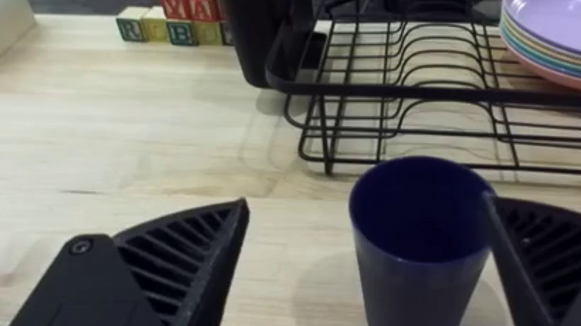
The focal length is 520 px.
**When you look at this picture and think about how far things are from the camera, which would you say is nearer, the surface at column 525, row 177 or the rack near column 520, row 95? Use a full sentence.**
In this photo, of the surface at column 525, row 177 and the rack near column 520, row 95, the one closer to the camera is the rack near column 520, row 95.

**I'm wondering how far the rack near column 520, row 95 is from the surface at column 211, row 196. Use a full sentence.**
The direct distance between the surface at column 211, row 196 and the rack near column 520, row 95 works out to 24.3 centimetres.

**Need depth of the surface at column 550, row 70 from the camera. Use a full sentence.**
The distance from the camera to the surface at column 550, row 70 comes out to 43.9 centimetres.

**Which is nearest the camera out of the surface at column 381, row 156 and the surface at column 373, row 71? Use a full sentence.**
Weighing the surface at column 381, row 156 against the surface at column 373, row 71 for camera distance, the nearer is the surface at column 381, row 156.

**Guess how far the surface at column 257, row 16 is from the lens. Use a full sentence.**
The range from the camera to the surface at column 257, row 16 is 42.4 centimetres.

